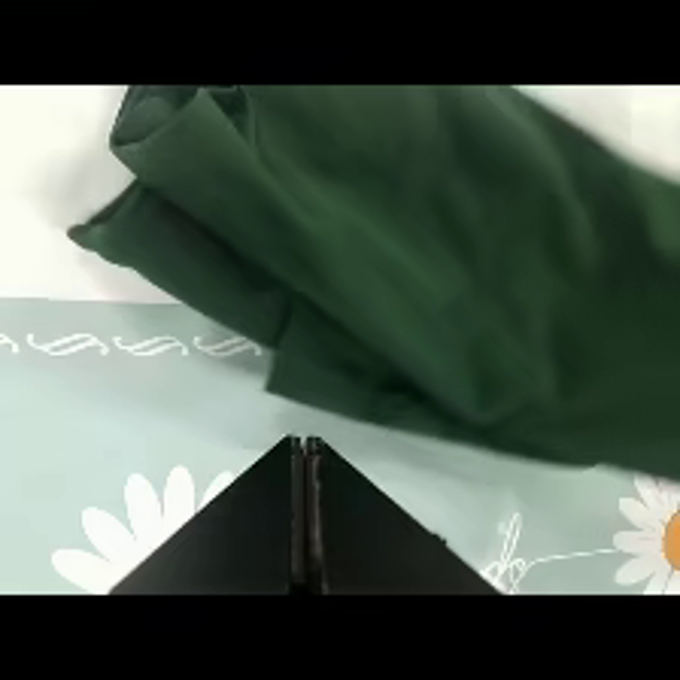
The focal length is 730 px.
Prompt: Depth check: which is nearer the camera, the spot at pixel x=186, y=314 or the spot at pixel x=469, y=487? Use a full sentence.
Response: Comparing the spot at pixel x=186, y=314 and the spot at pixel x=469, y=487, the smaller distance from the camera belongs to the spot at pixel x=186, y=314.

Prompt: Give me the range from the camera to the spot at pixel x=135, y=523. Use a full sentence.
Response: The z-distance from the camera to the spot at pixel x=135, y=523 is 30.7 cm.

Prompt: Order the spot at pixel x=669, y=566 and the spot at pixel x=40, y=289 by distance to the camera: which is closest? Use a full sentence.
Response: In the depth comparison of the spot at pixel x=669, y=566 and the spot at pixel x=40, y=289, the closer one is the spot at pixel x=40, y=289.

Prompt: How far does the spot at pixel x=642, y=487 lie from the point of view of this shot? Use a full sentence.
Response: Judging by eye, the spot at pixel x=642, y=487 is 42.3 cm from the camera.

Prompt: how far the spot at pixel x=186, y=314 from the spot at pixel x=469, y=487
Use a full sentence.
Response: The 3D distance between the spot at pixel x=186, y=314 and the spot at pixel x=469, y=487 comes to 17.0 cm.

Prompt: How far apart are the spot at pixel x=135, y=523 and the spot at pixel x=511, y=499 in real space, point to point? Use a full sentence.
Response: In the real scene, the spot at pixel x=135, y=523 and the spot at pixel x=511, y=499 are separated by 19.6 cm, point to point.

